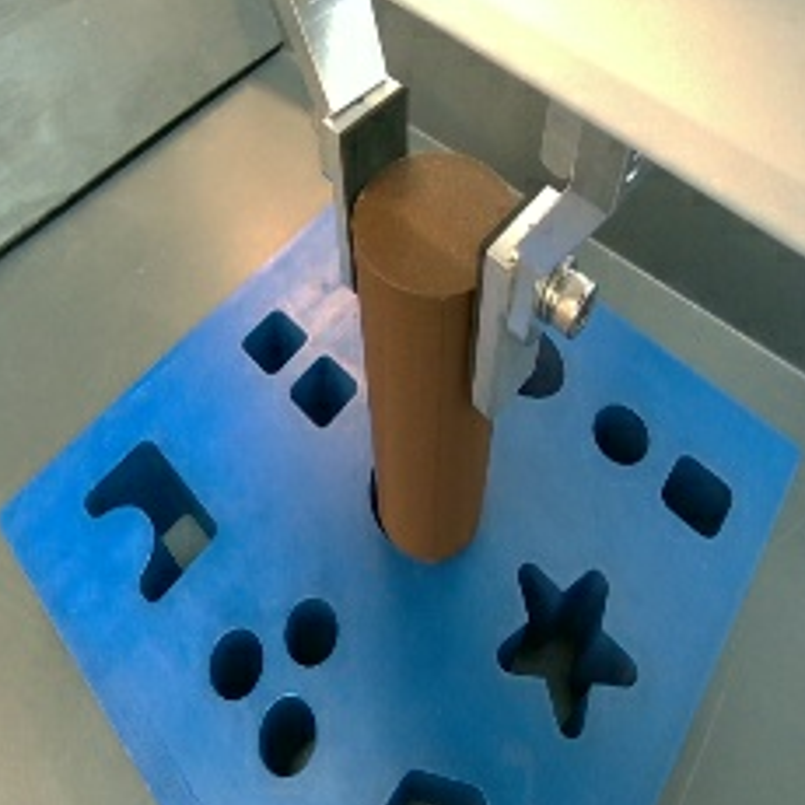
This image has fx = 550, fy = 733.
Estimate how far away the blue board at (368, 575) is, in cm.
20.2
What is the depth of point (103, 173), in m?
0.387
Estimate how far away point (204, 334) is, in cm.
25.3
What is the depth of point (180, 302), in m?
0.335
